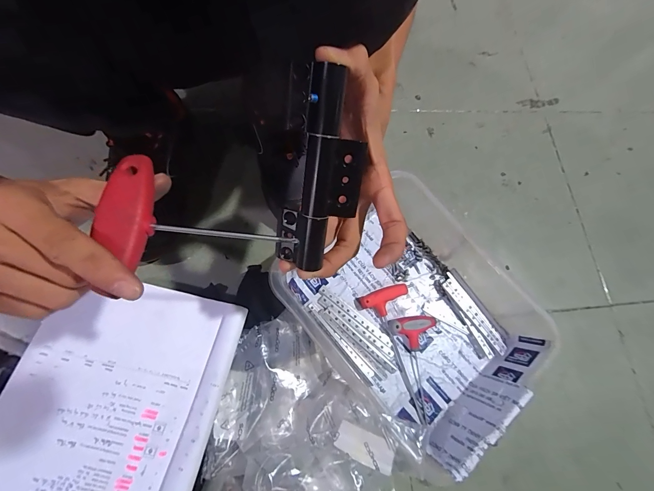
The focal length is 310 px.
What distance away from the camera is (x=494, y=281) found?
19.42 inches

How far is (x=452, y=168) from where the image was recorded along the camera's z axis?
582 mm

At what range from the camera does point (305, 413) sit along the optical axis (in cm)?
38.5

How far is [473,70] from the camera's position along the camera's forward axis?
65.7 cm

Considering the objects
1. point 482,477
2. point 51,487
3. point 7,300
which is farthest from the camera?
point 482,477

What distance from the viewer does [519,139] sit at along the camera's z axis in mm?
610

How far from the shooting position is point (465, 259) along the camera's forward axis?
51.3 cm

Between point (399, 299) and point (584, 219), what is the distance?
386 mm

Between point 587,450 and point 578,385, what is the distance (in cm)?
8.4

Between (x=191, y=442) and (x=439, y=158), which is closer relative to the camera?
(x=191, y=442)

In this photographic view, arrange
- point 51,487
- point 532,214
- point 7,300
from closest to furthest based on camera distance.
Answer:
point 7,300, point 51,487, point 532,214

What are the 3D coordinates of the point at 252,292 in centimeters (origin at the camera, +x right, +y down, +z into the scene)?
(-10.9, 7.0, 45.7)

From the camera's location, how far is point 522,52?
26.86 inches

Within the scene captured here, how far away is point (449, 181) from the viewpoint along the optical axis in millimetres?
573

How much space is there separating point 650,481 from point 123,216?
2.331 feet

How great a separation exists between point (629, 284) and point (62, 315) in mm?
816

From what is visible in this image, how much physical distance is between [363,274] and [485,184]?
11.89 inches

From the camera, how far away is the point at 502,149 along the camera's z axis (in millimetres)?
600

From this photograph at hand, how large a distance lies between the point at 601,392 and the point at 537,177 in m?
0.371

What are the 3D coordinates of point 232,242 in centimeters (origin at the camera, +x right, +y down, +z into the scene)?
(-14.7, -0.5, 48.3)

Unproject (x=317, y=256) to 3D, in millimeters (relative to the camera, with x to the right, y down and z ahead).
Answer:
(-7, 8, 230)

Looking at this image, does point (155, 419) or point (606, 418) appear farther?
point (606, 418)
